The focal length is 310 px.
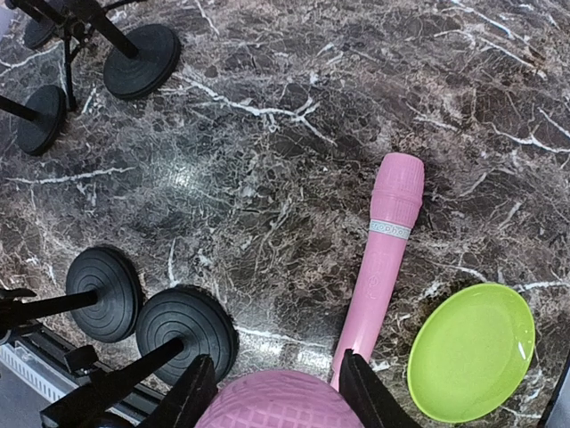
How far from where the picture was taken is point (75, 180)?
0.33 m

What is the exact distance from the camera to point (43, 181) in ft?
1.12

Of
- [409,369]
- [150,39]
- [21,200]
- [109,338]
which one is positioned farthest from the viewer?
[21,200]

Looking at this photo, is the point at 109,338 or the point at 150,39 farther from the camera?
the point at 150,39

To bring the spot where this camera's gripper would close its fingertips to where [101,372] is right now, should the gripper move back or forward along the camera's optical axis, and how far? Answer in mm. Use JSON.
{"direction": "forward", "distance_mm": 68}

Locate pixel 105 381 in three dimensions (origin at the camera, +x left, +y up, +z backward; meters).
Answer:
(0.112, -0.109, -0.158)

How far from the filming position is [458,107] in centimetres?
27.2

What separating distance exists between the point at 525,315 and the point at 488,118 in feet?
0.70

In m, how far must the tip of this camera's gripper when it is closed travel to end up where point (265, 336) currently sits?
0.20

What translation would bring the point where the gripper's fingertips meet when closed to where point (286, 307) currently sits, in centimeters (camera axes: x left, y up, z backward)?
(-0.9, -3.6, -18.8)

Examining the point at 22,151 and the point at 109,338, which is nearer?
the point at 109,338

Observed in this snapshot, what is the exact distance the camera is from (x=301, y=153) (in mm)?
292

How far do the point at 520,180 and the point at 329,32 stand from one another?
268mm

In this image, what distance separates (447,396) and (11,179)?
2.139 ft

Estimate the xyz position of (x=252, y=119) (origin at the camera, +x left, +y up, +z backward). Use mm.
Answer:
(25, 97, -302)

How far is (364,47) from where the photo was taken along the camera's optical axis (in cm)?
29.2

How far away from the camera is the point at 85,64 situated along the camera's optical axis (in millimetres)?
347

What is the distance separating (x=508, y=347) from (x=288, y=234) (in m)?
0.27

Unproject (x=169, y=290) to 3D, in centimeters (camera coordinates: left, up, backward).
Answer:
(10.9, -7.7, -29.3)

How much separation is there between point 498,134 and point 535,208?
0.301 ft

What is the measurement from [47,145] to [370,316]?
45.0 centimetres

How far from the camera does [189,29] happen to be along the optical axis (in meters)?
0.32

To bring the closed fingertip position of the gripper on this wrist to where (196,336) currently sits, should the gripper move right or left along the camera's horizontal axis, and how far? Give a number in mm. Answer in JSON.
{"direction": "left", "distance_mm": 78}

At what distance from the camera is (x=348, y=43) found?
0.29 m

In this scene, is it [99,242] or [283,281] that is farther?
[99,242]

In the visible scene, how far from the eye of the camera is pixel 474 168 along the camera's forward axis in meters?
0.27

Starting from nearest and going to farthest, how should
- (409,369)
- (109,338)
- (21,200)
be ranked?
(409,369), (109,338), (21,200)
